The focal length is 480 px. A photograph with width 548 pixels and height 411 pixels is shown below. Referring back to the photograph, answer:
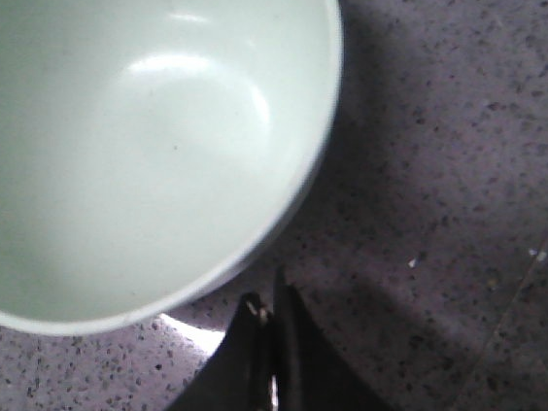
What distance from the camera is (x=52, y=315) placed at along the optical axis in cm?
11.4

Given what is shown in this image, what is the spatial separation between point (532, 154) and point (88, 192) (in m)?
0.151

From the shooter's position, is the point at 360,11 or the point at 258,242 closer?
the point at 258,242

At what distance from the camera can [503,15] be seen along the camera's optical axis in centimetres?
16.6

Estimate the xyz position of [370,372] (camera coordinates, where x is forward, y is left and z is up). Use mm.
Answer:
(146, -29, -50)

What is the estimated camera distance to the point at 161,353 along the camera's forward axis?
6.40 inches

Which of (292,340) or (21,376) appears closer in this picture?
(292,340)

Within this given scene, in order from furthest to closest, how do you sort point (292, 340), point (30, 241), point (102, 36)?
point (102, 36)
point (30, 241)
point (292, 340)

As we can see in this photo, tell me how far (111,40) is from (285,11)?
0.072 m

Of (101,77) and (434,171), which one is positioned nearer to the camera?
(434,171)

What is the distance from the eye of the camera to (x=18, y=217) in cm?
15.7

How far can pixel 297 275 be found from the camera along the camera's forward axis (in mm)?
159

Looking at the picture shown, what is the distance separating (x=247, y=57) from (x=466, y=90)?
7.5 cm

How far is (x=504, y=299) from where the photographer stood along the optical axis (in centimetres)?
14.3

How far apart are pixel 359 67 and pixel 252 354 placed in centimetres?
12.2

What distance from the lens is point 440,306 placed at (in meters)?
0.146

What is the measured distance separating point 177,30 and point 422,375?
5.55 inches

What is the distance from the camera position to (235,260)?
10.1 centimetres

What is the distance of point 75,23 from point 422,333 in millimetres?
156

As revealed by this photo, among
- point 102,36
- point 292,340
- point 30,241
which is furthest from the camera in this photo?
point 102,36

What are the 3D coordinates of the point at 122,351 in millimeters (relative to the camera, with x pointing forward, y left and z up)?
(166, 52, -50)

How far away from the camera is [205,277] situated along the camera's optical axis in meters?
0.102

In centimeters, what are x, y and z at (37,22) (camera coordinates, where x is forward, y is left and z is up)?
(16.3, 8.1, 6.3)
